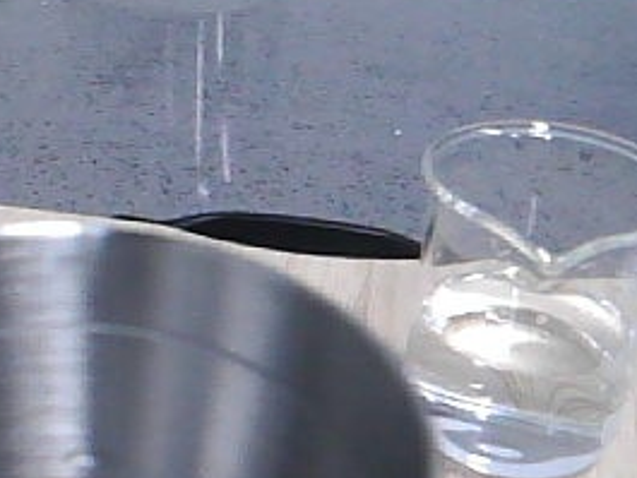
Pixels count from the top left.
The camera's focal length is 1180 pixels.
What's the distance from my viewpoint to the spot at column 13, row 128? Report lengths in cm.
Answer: 41.2 centimetres.
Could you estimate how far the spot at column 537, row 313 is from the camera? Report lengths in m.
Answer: 0.236 metres.
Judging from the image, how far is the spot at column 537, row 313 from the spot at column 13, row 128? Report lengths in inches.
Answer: 9.3 inches.
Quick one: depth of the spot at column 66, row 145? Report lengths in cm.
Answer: 40.2 centimetres.
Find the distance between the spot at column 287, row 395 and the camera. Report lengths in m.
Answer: 0.109 metres.
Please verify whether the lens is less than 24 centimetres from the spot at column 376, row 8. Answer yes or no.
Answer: No.
